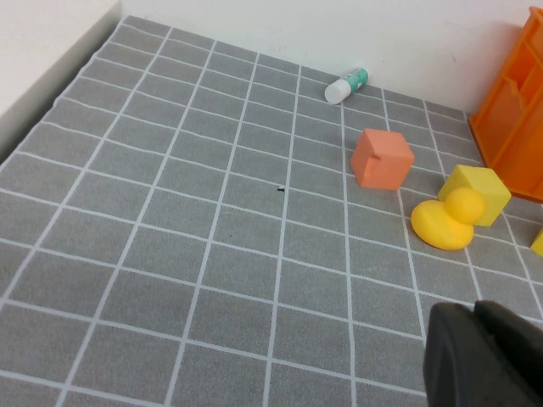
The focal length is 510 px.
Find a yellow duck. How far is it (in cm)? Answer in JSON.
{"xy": [444, 224], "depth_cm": 39.9}
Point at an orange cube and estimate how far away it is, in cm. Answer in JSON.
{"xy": [383, 158], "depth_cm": 43.0}
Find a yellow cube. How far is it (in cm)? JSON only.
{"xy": [484, 180], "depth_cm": 41.5}
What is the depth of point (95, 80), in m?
0.477
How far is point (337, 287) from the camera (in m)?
0.352
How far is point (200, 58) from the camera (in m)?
0.563
